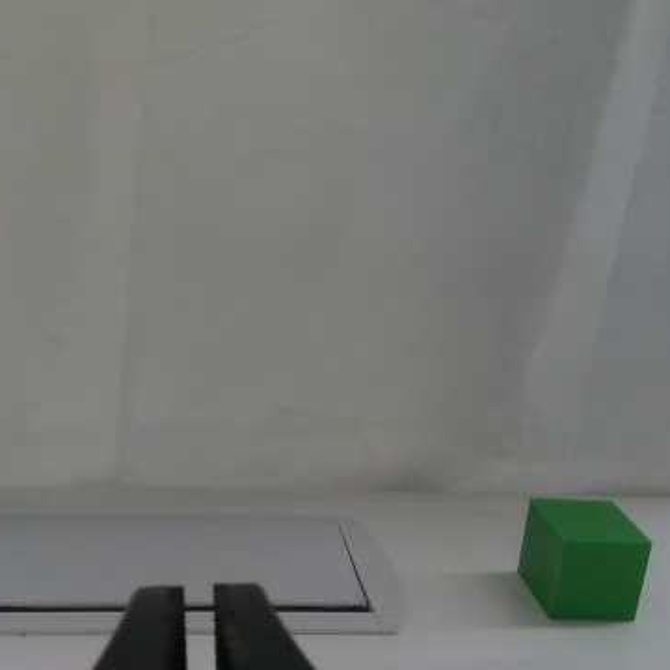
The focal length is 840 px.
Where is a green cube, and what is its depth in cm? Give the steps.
Position in the image: (585, 548)
Opposite edges: (582, 618), (586, 501)
Size in the image = sqrt((586 - 582)**2 + (618 - 501)**2) = 117 px
Real size ~ 6.4 cm
Distance from the camera = focal length * real size / size in the image = 840 * 6.4 / 117 = 45.9 cm
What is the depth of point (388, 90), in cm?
50.4
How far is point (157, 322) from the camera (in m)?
0.545
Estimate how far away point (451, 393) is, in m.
0.576
